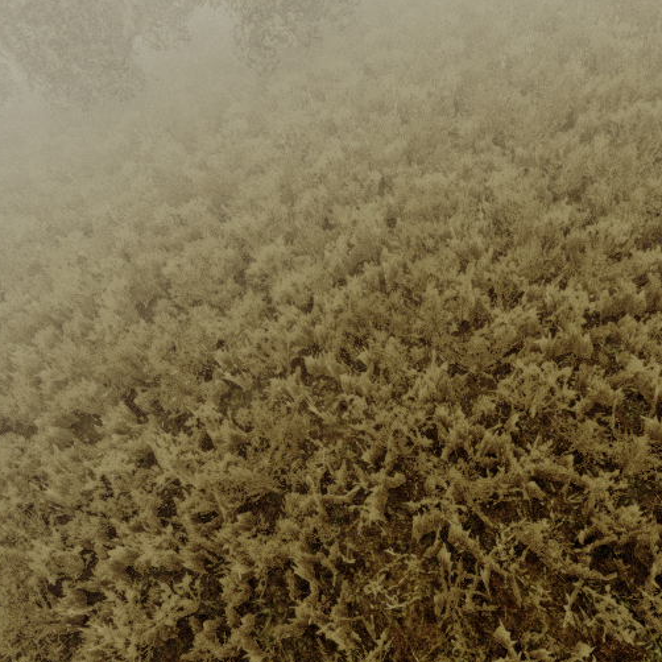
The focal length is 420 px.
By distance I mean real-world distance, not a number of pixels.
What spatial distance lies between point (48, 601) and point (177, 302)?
3.74m

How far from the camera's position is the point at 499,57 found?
8.18m

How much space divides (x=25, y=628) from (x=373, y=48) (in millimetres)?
11754

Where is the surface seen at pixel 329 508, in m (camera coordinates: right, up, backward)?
(-0.01, -1.65, -3.82)

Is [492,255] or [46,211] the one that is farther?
[46,211]

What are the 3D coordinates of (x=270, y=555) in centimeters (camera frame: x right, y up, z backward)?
(-48, -184, -335)

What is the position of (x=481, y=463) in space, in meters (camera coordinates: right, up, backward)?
(1.31, -1.15, -3.54)

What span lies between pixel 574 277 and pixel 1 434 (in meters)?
6.94

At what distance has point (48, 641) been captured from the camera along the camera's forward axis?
11.5ft

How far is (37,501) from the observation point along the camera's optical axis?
456cm

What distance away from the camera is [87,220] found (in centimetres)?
862

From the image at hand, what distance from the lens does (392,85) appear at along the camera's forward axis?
8624 mm

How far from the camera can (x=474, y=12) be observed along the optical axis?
32.0 ft

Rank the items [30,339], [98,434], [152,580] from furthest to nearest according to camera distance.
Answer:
[30,339] > [98,434] > [152,580]

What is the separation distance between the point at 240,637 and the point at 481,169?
19.2ft

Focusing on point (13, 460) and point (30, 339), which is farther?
point (30, 339)

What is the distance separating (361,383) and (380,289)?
1650mm

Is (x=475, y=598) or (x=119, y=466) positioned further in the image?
(x=119, y=466)

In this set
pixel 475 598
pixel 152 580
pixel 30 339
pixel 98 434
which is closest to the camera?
pixel 475 598

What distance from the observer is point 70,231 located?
849 centimetres

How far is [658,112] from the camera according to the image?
5.64m

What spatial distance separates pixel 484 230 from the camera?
547 centimetres

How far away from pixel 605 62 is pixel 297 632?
9.23 metres
